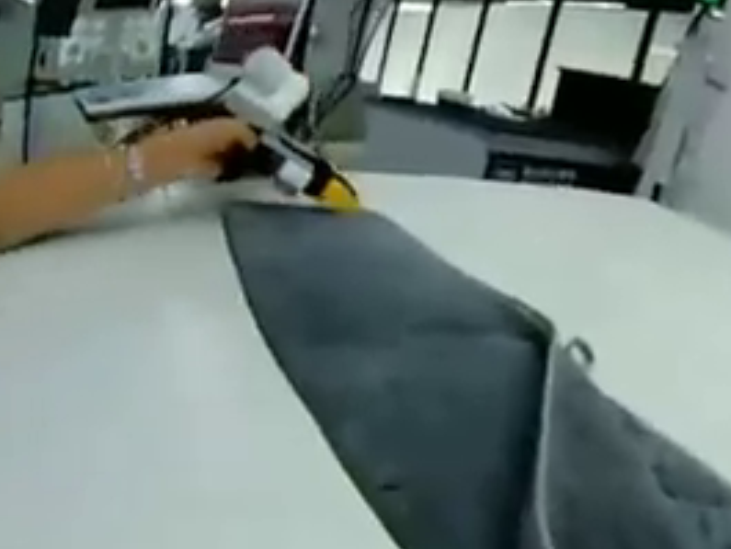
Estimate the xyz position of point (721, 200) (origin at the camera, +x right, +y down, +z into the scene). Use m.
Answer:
(1.664, -0.430, 2.433)

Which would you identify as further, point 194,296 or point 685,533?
point 194,296

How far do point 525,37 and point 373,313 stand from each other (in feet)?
16.424

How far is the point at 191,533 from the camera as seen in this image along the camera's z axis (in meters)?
0.204

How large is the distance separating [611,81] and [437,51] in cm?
271.6

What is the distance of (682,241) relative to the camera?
0.813 m

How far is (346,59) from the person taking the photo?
23.286ft

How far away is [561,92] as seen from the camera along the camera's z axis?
401.2cm

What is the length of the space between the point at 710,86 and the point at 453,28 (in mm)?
3776

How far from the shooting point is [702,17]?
7.531 feet

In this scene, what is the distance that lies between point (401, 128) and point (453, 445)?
9.518ft

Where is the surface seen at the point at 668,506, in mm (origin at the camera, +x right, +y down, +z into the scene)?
(134, 103, 221)

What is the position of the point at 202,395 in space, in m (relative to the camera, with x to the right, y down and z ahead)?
(-0.088, 0.058, 0.295)

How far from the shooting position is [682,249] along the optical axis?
751 mm

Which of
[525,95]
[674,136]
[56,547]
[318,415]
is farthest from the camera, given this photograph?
[525,95]

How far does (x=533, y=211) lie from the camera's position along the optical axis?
820 millimetres

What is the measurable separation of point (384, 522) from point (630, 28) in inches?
172.27

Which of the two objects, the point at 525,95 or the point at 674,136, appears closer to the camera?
the point at 674,136

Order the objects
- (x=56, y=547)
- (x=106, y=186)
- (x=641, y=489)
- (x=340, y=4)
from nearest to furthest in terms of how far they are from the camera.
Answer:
(x=56, y=547), (x=641, y=489), (x=106, y=186), (x=340, y=4)

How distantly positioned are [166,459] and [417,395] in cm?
13.2

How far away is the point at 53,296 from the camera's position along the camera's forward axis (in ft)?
1.319

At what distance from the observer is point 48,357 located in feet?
1.049

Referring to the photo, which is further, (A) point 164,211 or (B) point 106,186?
(A) point 164,211
